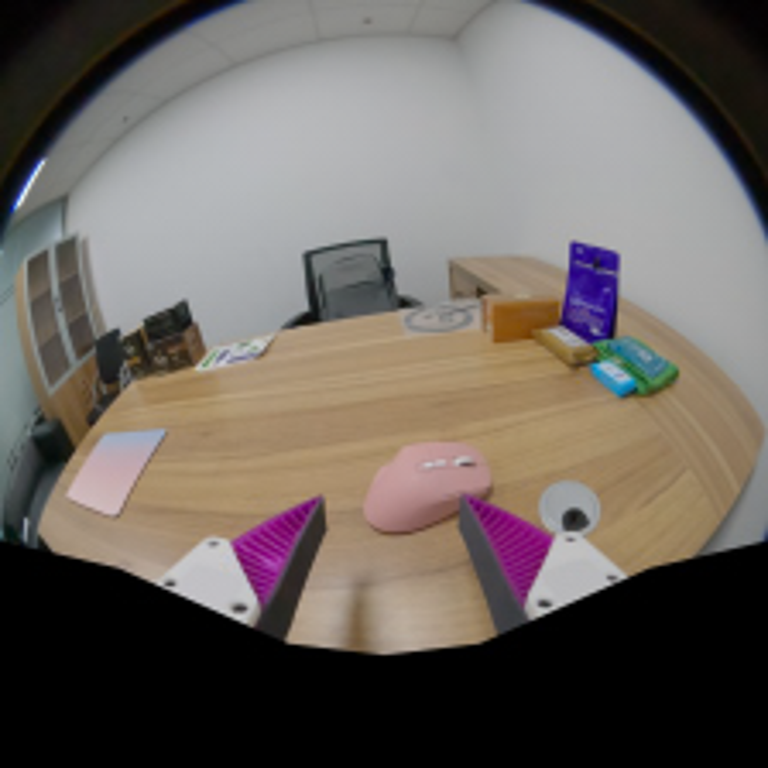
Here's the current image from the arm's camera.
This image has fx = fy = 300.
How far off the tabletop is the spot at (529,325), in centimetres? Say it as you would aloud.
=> Three centimetres.
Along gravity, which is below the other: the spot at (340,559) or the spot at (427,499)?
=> The spot at (340,559).
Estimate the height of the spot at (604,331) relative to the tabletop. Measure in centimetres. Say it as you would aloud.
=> Four centimetres.
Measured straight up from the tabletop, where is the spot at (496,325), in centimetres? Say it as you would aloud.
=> Four centimetres.
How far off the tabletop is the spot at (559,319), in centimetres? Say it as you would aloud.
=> Three centimetres.
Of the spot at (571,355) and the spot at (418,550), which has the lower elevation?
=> The spot at (418,550).
